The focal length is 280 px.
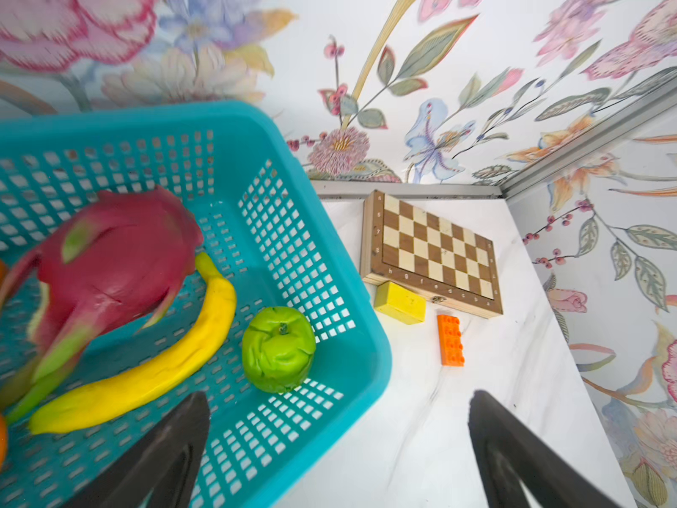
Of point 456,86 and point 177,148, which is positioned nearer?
point 177,148

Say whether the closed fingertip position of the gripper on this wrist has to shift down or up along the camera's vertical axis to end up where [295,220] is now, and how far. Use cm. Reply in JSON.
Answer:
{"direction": "up", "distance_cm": 7.8}

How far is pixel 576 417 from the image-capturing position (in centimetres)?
48.3

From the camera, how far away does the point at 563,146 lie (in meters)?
0.551

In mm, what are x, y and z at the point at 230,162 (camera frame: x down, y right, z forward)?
(-85, -107, 281)

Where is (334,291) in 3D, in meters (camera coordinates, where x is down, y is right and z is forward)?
(0.035, -0.004, 0.296)

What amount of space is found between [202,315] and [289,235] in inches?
4.00

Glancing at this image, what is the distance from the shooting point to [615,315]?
534 mm

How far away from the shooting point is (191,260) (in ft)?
0.792

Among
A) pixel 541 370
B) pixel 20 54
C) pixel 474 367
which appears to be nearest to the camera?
pixel 20 54

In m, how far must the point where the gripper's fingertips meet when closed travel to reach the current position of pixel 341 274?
0.153

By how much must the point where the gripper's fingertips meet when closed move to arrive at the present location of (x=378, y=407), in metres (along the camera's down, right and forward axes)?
(0.116, 0.047, 0.235)

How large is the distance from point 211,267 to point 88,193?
0.108 meters

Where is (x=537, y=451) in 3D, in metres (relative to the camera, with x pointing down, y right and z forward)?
(0.044, 0.047, 0.068)

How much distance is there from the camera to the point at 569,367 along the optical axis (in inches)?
20.46

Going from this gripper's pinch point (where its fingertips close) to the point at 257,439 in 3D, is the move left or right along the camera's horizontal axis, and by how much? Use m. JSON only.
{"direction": "left", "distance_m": 0.060}

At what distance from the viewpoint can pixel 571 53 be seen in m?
0.340

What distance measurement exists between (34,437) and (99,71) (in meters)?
0.255

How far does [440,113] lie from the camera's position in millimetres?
388

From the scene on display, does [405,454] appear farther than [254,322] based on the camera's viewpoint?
Yes

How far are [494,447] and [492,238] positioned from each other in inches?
20.93

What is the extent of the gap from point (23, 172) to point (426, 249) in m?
0.402

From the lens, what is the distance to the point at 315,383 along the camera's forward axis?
0.259 meters

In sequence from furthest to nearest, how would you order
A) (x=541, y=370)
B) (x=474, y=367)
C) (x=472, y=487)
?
(x=541, y=370) > (x=474, y=367) > (x=472, y=487)

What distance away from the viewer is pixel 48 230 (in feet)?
0.744

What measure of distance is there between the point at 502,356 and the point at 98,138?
54.5 centimetres

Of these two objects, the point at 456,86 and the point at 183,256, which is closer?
the point at 183,256
